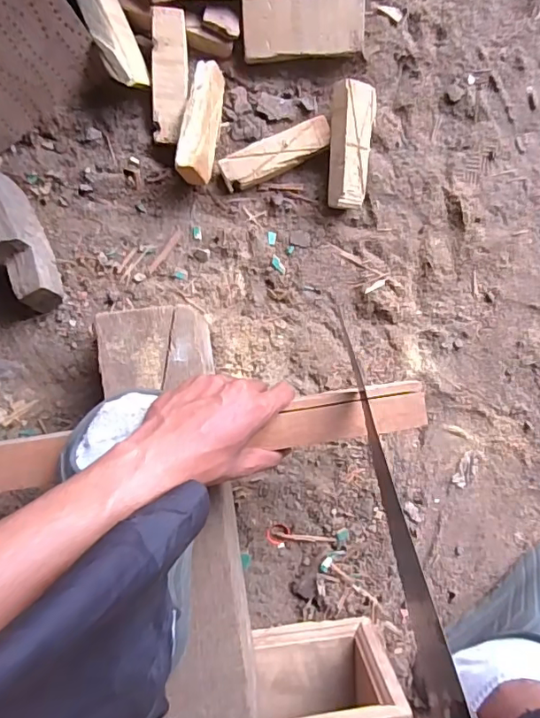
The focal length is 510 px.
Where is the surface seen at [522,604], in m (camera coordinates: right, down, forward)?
(0.299, 0.291, 0.582)

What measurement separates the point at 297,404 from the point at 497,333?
0.306 metres

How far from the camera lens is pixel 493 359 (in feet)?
1.996

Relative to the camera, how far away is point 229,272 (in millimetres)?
579

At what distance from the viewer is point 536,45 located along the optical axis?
0.561 metres

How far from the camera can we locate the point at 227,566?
50.0cm

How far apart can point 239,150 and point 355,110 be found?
130 millimetres

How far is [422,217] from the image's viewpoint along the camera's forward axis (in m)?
0.585

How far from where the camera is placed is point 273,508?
601 millimetres

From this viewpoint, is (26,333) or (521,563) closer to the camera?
(26,333)

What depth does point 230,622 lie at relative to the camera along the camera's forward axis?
49.6 cm

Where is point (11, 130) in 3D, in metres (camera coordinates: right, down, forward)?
(-0.263, -0.233, 0.532)

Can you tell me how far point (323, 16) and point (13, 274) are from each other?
1.339 feet

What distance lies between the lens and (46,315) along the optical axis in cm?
56.2

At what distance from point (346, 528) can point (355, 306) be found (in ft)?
0.876

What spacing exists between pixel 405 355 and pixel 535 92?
33.3 cm

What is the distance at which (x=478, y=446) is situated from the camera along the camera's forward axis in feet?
2.039

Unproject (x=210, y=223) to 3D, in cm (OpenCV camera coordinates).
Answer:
(-6.6, -15.2, 57.3)

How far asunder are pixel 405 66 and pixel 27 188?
0.429m
